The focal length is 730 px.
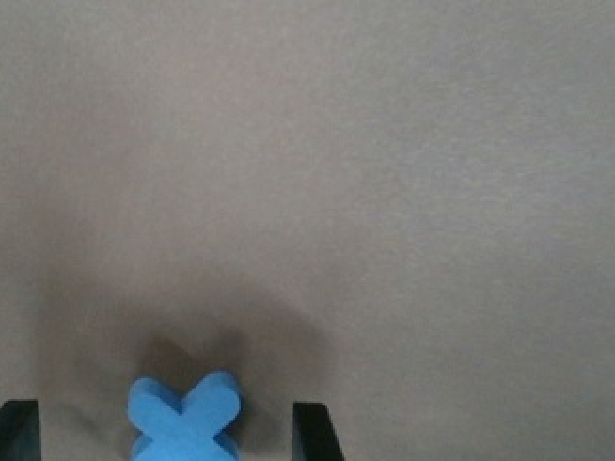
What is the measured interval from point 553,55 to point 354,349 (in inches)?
2.96

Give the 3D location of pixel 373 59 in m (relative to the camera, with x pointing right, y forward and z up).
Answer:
(0.013, 0.152, 0.035)

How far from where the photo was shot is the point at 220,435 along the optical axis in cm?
16.2

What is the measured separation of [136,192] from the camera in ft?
0.494

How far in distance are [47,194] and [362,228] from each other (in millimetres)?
67

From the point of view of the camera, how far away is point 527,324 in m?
0.170

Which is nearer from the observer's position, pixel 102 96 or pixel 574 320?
pixel 102 96

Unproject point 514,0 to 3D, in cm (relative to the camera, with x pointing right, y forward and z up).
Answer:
(4.2, 15.3, 4.7)

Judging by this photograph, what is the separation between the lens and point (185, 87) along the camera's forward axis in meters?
0.147

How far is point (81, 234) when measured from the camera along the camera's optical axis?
0.151m

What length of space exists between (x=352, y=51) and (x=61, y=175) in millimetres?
66

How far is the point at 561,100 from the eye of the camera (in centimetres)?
16.0

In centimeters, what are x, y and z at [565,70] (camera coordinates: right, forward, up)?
(5.3, 15.8, 3.4)

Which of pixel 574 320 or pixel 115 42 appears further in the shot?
pixel 574 320

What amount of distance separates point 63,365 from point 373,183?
0.078m

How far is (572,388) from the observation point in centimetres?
17.6

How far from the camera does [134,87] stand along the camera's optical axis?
0.146 m

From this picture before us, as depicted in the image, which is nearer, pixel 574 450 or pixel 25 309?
pixel 25 309

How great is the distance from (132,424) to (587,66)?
0.409 feet

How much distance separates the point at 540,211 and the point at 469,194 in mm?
16

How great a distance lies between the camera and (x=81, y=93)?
0.144 meters
